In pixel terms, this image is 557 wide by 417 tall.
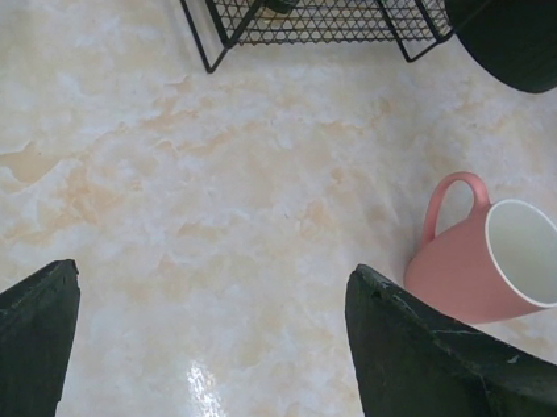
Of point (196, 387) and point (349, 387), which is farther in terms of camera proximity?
point (349, 387)

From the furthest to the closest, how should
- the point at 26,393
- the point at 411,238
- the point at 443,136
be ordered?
the point at 443,136
the point at 411,238
the point at 26,393

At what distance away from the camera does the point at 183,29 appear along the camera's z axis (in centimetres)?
49.3

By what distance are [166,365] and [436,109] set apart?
39.7 centimetres

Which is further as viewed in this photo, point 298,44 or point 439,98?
point 439,98

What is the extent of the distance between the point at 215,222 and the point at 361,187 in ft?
0.50

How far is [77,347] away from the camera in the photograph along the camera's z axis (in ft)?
1.14

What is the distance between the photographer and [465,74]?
0.67 m

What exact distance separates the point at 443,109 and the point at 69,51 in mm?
385

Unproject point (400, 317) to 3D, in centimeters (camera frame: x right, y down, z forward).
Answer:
(2.2, 2.0, 11.0)

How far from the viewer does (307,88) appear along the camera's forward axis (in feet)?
1.76

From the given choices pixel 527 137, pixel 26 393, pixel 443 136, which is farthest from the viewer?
pixel 527 137

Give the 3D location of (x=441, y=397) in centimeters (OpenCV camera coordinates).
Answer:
(2.5, 3.0, 9.2)

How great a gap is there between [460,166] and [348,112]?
0.13 metres

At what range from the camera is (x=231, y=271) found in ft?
1.39

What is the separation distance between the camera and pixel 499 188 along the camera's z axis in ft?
2.01

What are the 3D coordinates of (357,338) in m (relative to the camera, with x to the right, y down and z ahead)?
(0.018, 0.031, 0.141)

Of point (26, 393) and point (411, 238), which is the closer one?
point (26, 393)

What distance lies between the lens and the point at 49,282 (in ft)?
0.40

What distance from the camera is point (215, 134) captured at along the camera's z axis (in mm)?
465

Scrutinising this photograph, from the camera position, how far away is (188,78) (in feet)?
1.56

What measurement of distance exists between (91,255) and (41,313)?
27.3 cm

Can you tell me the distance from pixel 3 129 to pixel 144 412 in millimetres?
216
